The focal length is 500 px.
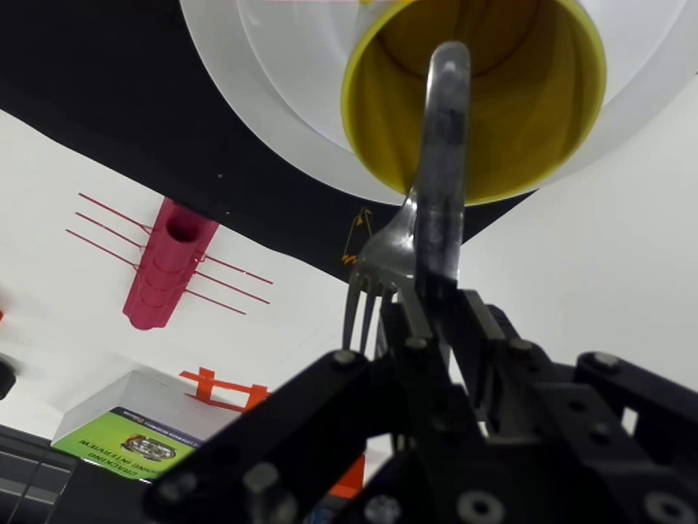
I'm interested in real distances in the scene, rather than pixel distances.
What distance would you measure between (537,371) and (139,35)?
0.27m

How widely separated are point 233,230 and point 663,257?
315mm

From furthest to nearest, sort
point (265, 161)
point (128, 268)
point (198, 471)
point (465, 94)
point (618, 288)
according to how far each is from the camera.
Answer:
point (128, 268)
point (618, 288)
point (265, 161)
point (465, 94)
point (198, 471)

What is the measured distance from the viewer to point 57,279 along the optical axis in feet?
1.56

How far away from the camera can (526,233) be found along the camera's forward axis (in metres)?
0.35

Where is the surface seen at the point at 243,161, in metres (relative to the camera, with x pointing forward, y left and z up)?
(0.329, 0.070, 0.067)

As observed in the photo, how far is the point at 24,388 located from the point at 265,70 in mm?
678

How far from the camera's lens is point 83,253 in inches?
17.23

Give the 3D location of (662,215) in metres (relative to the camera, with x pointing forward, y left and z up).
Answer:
(0.328, -0.204, 0.030)

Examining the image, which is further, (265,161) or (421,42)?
(265,161)

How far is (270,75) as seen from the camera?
24.9 cm

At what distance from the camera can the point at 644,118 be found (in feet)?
0.83

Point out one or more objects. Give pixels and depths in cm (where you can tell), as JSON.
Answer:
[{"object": "cup", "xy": [527, 124], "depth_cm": 19.8}, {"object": "knife", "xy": [446, 146], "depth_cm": 15.6}, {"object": "fork", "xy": [385, 255]}]

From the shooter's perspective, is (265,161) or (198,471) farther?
(265,161)

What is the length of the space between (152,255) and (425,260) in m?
0.30

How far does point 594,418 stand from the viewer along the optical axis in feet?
0.30

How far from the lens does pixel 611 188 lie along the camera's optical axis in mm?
317

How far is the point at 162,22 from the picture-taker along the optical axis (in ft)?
0.87
